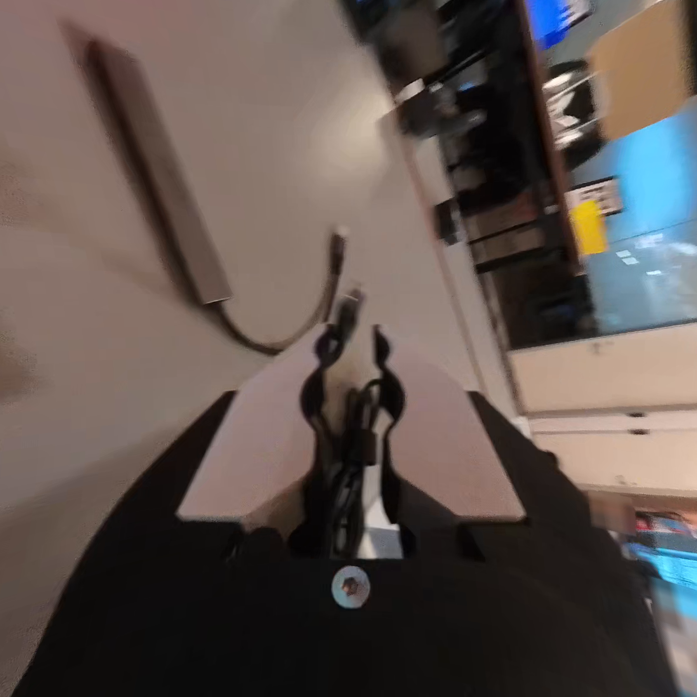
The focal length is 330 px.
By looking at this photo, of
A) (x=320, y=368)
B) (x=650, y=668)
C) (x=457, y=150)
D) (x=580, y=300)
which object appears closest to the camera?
(x=650, y=668)

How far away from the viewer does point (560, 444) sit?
166.84 inches

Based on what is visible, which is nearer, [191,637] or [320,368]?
[191,637]

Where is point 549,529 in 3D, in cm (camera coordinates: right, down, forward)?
(3.7, 3.4, 6.0)

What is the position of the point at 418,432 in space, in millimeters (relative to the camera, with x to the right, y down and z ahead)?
(18, 21, 81)

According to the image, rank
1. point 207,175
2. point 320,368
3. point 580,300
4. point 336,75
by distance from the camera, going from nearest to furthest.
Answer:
point 320,368 → point 207,175 → point 336,75 → point 580,300

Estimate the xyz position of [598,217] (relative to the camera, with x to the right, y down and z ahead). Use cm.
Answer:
(119.5, -62.3, 158.0)

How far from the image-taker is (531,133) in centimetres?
137.0

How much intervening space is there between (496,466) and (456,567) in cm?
2.7

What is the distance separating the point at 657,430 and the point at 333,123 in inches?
192.89

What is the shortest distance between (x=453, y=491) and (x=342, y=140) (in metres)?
0.349

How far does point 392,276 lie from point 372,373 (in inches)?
4.92

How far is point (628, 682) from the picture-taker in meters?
0.040

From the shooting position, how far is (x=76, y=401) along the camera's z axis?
129 mm

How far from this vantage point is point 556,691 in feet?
0.128

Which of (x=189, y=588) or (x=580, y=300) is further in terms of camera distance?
(x=580, y=300)

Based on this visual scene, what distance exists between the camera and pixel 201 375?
0.561ft

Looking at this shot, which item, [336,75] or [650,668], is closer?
[650,668]

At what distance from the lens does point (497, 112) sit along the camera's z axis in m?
1.557

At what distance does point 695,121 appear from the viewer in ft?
8.572

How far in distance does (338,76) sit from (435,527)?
1.379ft

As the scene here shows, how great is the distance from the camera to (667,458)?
369.8 cm

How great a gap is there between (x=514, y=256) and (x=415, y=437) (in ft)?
6.881
